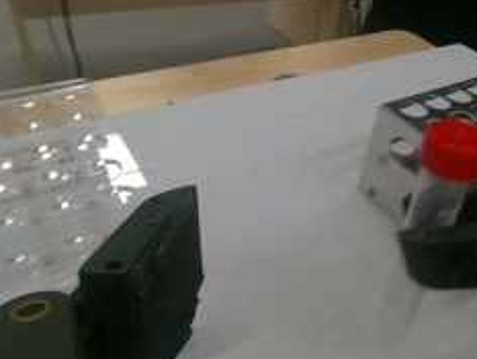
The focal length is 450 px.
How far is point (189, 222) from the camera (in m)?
0.09
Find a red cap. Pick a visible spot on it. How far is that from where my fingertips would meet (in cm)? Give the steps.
Where the fingertips would meet: pixel (338, 234), depth ≈ 11.2 cm
Red cap: pixel (457, 142), depth ≈ 13.1 cm
Ahead = object depth − fingertip depth = 13.1 − 11.2 = 1.9 cm
Right of the fingertips ≈ 3.7 cm
Down from the fingertips ≈ -2.6 cm
Total distance = √(ahead² + right² + down²) = √(1.9² + 3.7² + (-2.6)²) = 4.9 cm
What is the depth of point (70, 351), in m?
0.06
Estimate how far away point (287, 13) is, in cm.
215.3
